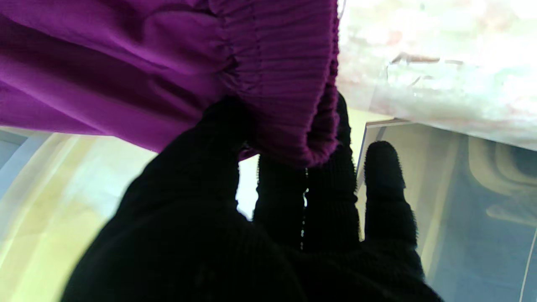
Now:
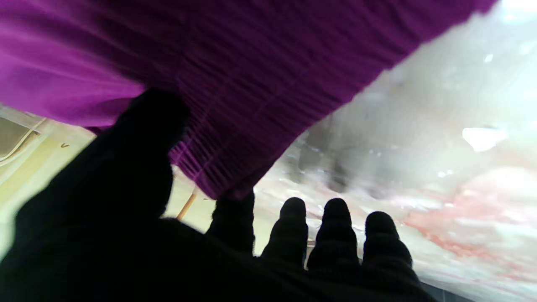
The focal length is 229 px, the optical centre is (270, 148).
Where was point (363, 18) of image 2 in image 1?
moved
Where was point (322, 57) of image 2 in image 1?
moved
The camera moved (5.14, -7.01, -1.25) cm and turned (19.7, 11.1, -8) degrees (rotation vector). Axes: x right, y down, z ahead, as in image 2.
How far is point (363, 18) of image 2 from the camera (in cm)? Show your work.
Match in image 1: it moved, so can't triangulate
Depth by eye ≈ 5.9 cm
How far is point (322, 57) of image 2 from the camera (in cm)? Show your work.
Match in image 1: it moved, so can't triangulate
Depth by eye ≈ 7.1 cm
